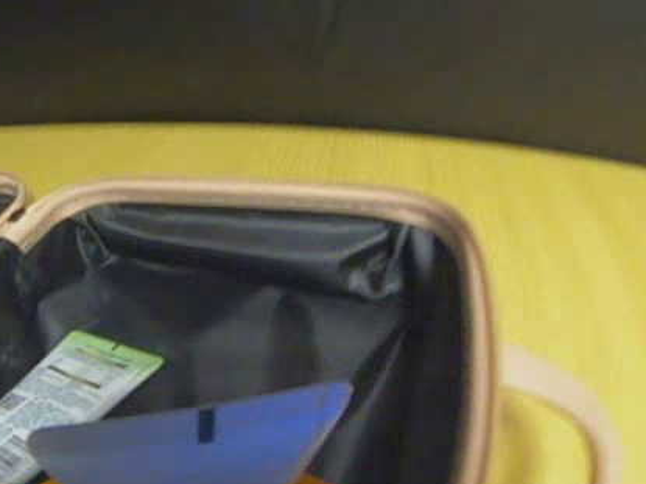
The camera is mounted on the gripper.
The distance between the camera and point x=396, y=375 comes out to 21.3 cm.
From the viewpoint of this photo, point x=24, y=224 is 21.5 cm away.
Seen from the camera, point x=455, y=270 lies at a depth of 20.7 cm.
From the viewpoint of this photo, point x=106, y=25 is 32.1 cm away.
Between point x=537, y=145 and point x=480, y=218, the one closer to the camera is point x=480, y=218.
Measured from the camera, point x=38, y=259 is 21.9 cm away.
Point x=24, y=224 lies at a distance from point x=455, y=270 of about 20.6 cm.
